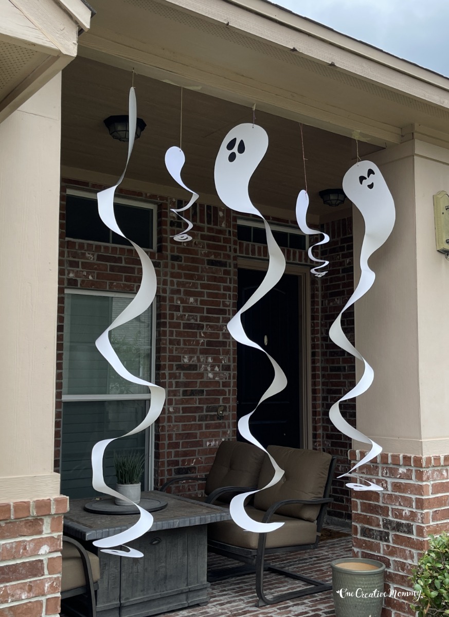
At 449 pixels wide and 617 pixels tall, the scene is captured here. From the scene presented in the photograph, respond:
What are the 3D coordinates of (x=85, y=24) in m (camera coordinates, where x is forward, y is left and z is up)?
(1.77, 0.39, 0.79)

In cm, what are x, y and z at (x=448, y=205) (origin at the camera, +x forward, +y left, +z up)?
(356, -127, 58)

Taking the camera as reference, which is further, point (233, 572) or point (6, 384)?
point (233, 572)

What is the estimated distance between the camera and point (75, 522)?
343 cm

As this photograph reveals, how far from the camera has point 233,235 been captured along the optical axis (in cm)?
570

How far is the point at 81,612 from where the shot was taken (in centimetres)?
335

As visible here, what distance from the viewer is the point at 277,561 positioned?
4.70 meters

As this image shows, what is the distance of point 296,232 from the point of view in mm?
6258

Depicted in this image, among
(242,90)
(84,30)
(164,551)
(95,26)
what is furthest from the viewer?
(164,551)

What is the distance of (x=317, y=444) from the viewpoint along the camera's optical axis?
6.14 meters

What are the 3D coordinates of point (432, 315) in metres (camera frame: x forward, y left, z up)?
(3.46, -1.14, -0.04)

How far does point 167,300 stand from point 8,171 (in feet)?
10.2

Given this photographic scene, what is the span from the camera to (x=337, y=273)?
615cm

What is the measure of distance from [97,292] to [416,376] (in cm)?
262

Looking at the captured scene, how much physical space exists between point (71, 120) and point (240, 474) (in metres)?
2.73

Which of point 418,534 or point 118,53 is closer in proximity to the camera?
point 118,53

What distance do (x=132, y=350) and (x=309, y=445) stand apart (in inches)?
82.7

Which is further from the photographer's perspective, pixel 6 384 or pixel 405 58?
pixel 405 58

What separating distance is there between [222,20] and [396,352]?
1936 mm

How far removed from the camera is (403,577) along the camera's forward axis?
3223 mm

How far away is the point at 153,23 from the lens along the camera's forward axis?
98.9 inches

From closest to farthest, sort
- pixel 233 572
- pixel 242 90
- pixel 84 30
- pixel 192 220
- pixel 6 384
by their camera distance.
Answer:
pixel 84 30, pixel 6 384, pixel 242 90, pixel 233 572, pixel 192 220

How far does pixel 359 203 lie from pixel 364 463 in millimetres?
1354
